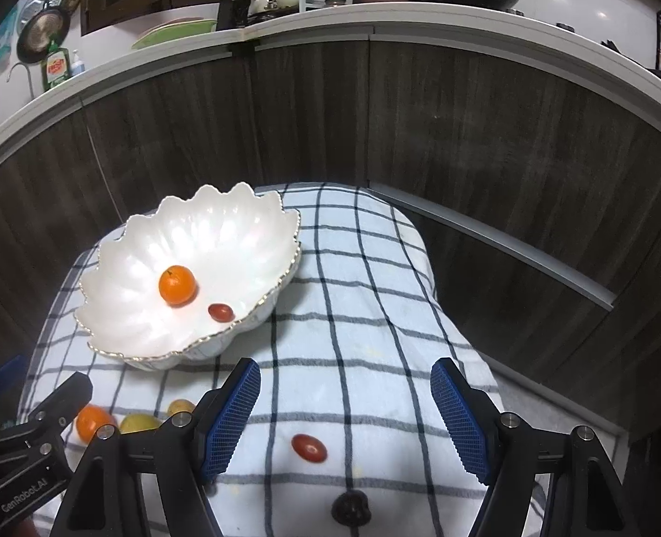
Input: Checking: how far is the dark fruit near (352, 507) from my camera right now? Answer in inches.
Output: The dark fruit near (352, 507) sits about 5.5 in away.
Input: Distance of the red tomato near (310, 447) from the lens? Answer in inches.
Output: It's roughly 7.2 in from the lens.
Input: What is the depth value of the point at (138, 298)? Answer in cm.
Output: It's 31.2 cm away.
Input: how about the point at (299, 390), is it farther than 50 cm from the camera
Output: no
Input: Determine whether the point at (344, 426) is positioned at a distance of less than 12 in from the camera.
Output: yes
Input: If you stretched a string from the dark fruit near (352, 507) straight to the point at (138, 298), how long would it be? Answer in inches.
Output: 13.2 in
